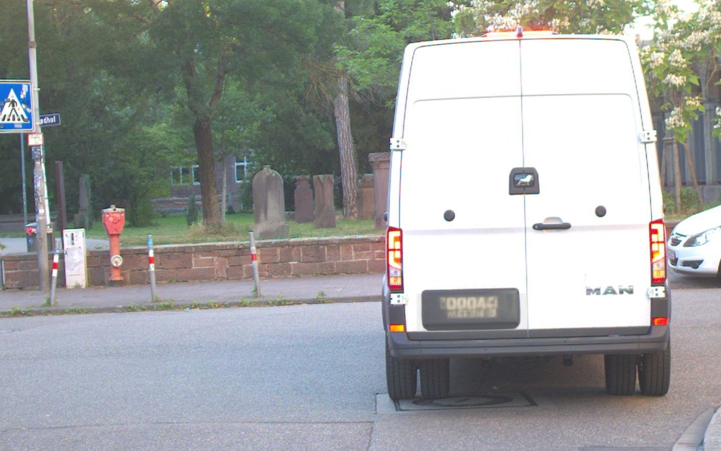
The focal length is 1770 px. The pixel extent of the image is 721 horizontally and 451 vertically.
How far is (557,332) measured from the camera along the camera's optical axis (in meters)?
11.7

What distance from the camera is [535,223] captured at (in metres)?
11.7

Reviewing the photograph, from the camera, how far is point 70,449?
37.2 feet

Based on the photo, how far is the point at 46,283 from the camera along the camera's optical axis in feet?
94.5

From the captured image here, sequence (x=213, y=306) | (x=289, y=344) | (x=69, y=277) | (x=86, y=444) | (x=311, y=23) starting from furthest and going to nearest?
1. (x=311, y=23)
2. (x=69, y=277)
3. (x=213, y=306)
4. (x=289, y=344)
5. (x=86, y=444)

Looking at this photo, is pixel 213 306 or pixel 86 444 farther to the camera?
pixel 213 306

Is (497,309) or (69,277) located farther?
(69,277)

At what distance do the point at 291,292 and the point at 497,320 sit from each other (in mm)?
14978

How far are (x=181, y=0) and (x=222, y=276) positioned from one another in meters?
25.6

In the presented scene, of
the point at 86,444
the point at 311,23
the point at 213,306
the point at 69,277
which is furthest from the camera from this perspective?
the point at 311,23

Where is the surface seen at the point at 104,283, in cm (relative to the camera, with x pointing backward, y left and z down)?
(-2860, 412, 92)

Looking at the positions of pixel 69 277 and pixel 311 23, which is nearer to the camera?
pixel 69 277

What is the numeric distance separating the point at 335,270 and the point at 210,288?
204cm

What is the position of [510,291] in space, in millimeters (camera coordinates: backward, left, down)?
(-11748, -997, 433)

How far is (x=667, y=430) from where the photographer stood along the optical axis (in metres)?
11.6

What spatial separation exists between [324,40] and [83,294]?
18.2 metres

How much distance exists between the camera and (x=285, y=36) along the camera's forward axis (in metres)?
44.7

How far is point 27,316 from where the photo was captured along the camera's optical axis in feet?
83.5

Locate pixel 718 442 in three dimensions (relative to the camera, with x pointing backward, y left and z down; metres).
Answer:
(-10.95, -2.23, 1.34)

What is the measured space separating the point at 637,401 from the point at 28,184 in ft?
195

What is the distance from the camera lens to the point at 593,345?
1162 centimetres

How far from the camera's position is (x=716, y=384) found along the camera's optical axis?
13971 mm

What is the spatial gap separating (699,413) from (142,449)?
13.0ft
